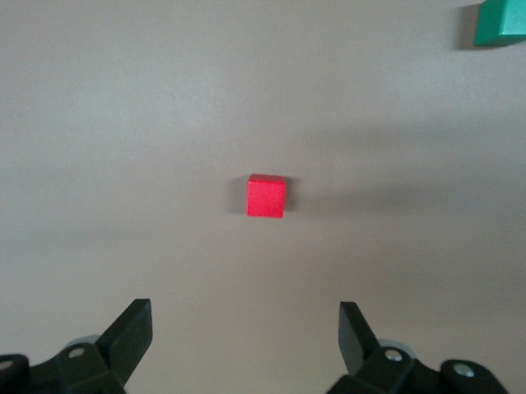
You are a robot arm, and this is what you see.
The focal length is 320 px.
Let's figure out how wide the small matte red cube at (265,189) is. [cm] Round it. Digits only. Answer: 5
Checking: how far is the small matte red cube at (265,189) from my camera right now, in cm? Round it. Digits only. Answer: 42
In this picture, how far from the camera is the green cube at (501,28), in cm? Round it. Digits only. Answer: 37
